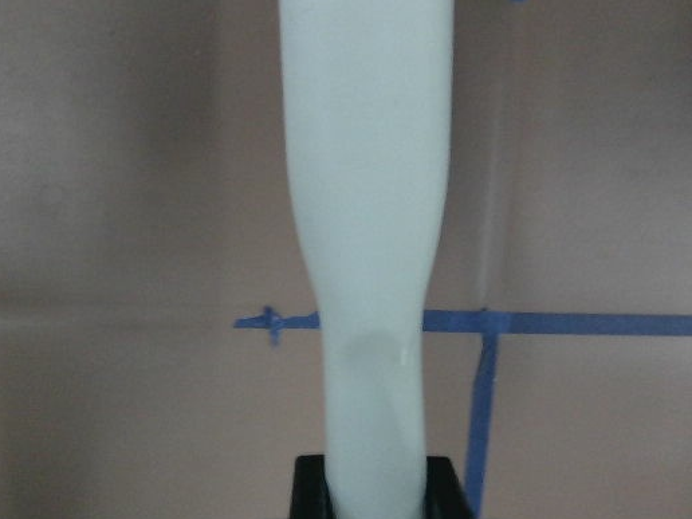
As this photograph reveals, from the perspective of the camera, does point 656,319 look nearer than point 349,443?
No

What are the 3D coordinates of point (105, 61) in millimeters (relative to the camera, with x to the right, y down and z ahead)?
(-91, -75, 235)

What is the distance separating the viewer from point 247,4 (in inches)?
9.29

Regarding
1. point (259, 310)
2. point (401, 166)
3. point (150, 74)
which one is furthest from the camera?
point (259, 310)

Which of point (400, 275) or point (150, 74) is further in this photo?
point (150, 74)

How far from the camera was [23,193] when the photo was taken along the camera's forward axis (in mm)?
241

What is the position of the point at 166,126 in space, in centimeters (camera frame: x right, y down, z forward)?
(-7.0, -5.2, 24.2)

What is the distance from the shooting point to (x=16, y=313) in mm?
250

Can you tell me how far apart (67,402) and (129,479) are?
4.4cm

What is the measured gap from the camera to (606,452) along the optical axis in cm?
28.9

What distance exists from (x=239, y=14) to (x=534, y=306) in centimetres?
17.0

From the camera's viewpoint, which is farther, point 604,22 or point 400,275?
point 604,22

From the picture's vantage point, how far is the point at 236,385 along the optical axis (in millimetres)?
266

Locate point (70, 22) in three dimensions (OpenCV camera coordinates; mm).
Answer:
(-103, -89, 231)

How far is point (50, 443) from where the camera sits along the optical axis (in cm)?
26.3

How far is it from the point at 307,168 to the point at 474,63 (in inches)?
5.16

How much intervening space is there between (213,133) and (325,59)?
11.8 cm

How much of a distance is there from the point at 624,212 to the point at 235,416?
188 millimetres

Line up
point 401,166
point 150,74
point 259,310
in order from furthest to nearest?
point 259,310 > point 150,74 > point 401,166

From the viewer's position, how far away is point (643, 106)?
10.15 inches

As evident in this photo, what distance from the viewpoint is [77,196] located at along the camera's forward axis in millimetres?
244

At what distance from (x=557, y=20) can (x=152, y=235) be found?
0.182 m

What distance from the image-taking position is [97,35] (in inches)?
9.17
